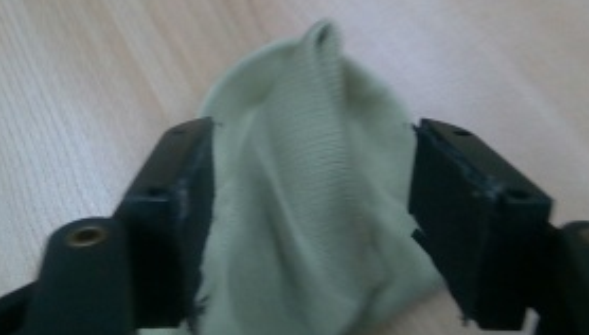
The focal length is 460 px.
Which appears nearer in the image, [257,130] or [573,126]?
[257,130]

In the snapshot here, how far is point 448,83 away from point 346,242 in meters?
0.070

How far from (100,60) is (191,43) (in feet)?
0.101

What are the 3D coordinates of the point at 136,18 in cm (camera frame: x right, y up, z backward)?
(-5.4, 5.1, -15.3)

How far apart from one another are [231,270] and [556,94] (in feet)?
0.368

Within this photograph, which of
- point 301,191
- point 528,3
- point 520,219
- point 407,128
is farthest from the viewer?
point 528,3

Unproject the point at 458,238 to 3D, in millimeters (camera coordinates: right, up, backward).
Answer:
(26, -11, -76)

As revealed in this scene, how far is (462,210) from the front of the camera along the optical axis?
0.075 m

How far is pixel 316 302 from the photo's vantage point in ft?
0.333

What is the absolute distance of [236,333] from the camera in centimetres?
10.2

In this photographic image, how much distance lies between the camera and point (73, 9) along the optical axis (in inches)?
6.06

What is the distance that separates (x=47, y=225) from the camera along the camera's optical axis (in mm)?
131

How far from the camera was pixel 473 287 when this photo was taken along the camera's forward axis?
0.072 metres

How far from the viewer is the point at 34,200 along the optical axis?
133mm

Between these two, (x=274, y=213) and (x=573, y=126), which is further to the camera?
(x=573, y=126)

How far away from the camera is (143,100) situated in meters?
0.143

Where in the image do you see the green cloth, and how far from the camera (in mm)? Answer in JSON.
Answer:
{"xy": [318, 200], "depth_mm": 102}

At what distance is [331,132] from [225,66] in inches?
2.36
